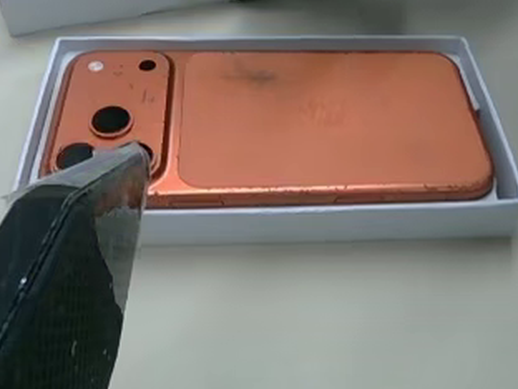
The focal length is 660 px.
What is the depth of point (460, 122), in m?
0.253
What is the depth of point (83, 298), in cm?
7.3
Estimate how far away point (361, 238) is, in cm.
22.7
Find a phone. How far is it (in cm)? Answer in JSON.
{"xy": [236, 127], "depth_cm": 24.3}
